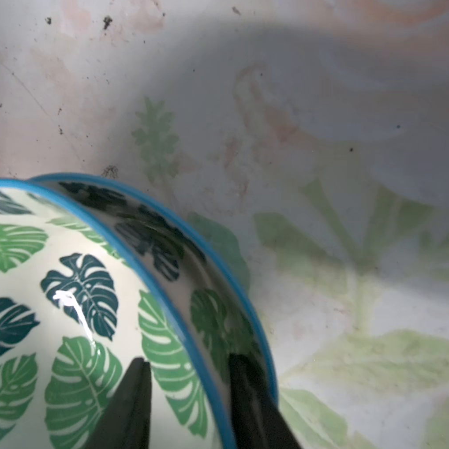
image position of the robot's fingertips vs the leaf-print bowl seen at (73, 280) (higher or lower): lower
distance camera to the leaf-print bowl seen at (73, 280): 14 cm
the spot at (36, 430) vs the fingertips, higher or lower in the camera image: lower
